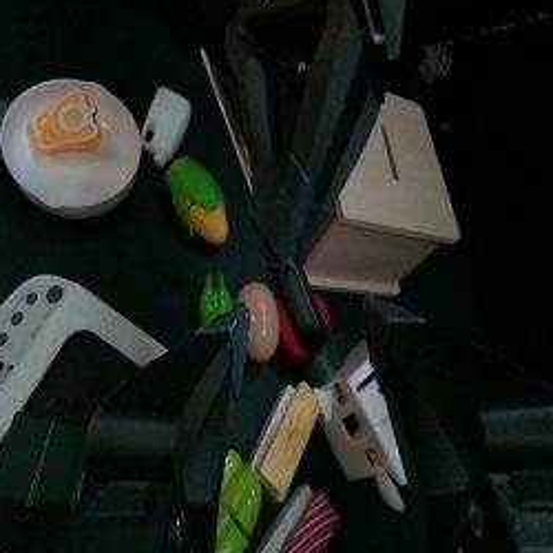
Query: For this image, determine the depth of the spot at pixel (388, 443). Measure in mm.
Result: 274
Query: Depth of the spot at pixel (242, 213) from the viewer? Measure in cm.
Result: 43.3
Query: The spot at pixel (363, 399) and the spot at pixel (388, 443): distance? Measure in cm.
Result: 3.1
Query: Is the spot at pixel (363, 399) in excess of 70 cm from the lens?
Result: No.
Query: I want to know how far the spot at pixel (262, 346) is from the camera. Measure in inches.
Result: 13.8
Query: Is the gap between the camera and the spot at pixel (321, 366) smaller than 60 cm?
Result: Yes.
